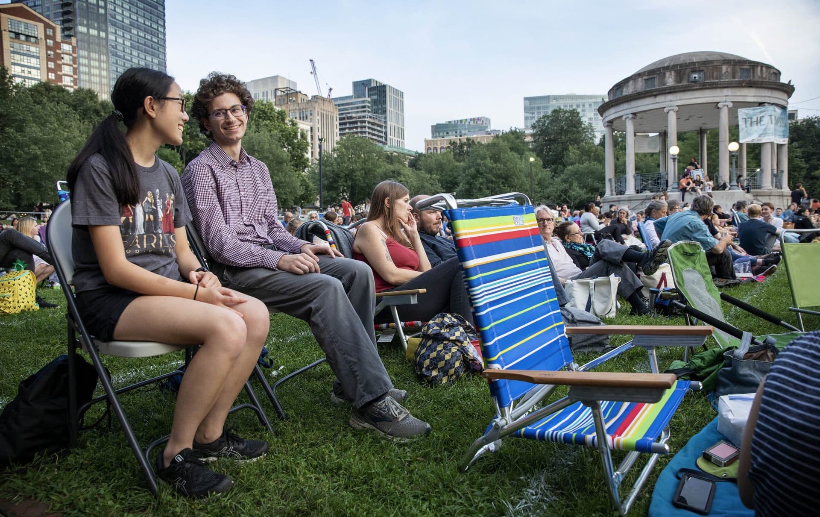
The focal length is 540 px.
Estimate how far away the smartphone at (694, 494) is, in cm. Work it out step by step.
Edges: (676, 488), (712, 500)
True span across the view ≈ 15.4 cm
Span in pixels = √((712 - 676)² + (500 - 488)²) = 38 px
Depth = focal length · true span / span in pixels = 540 · 15.4 / 38 = 218.8 cm
